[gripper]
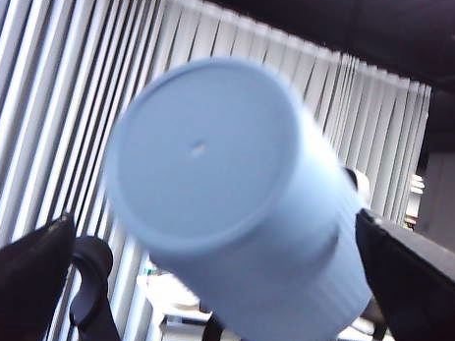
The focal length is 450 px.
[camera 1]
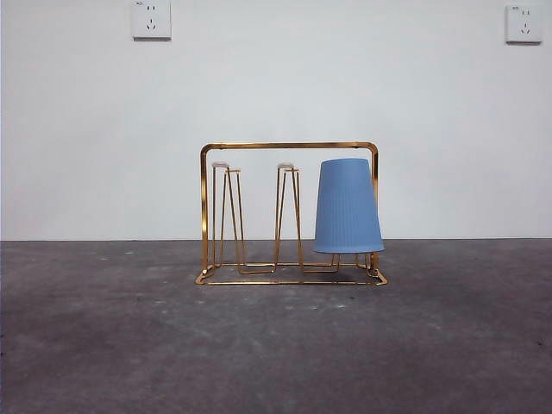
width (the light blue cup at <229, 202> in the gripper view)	2 inches.
